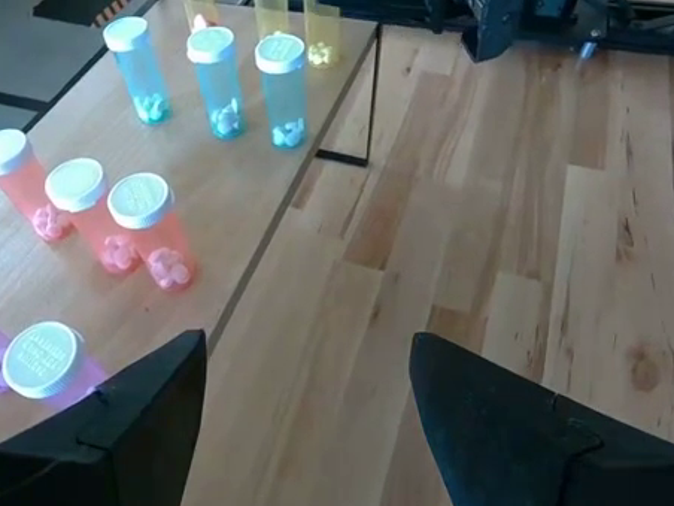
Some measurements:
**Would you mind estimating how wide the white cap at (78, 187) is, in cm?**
2.7 centimeters

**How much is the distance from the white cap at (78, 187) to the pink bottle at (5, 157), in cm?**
5.1 centimeters

